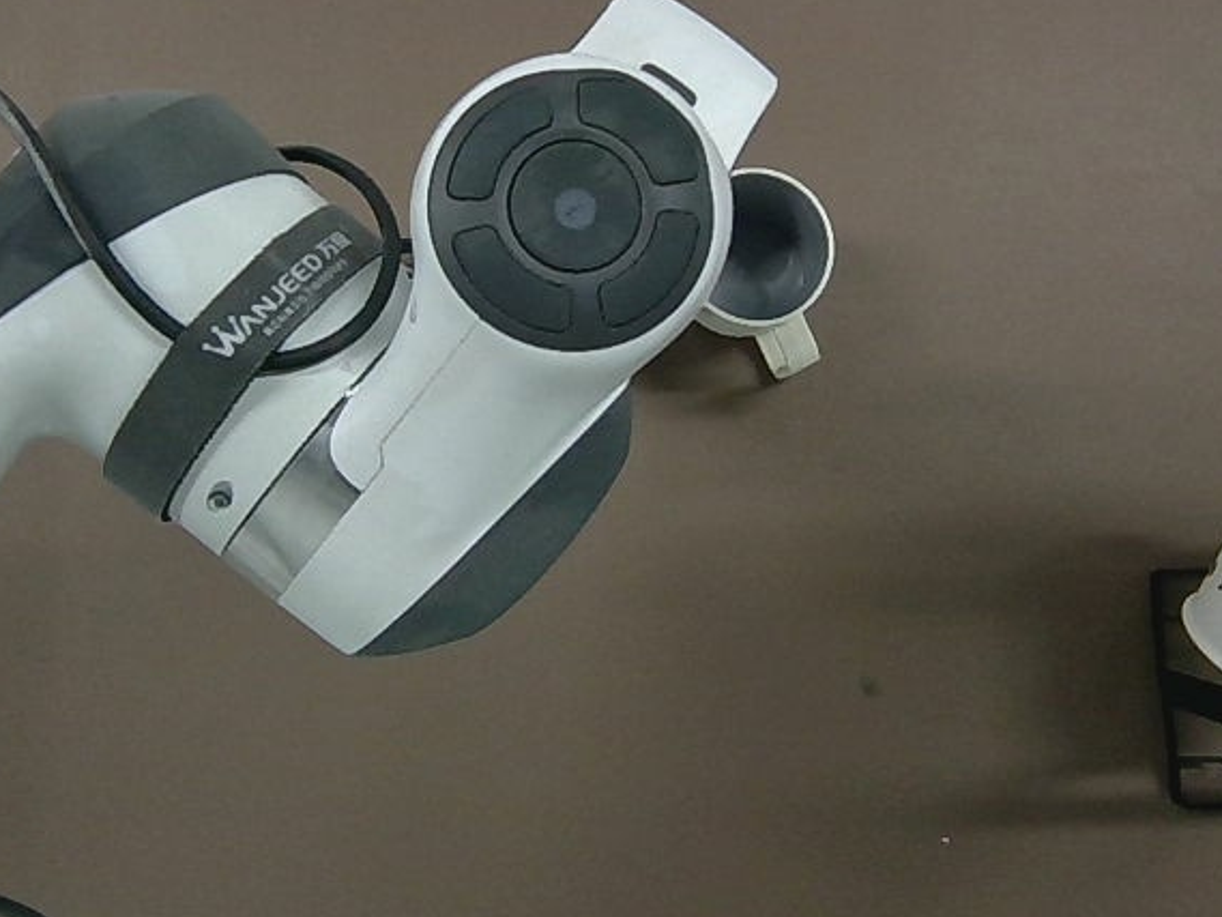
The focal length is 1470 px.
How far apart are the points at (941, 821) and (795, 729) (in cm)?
9.4
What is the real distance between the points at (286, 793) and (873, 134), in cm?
50.8
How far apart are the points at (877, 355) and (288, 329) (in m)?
0.533
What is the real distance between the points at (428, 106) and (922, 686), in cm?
44.2
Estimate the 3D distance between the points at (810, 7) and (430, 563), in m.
0.582
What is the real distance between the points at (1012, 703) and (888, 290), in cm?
24.5
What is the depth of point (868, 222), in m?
0.864
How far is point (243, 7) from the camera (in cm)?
87.8
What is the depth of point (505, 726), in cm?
83.7
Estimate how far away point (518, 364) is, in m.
0.349
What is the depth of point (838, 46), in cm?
87.6
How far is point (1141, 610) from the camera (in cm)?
83.3
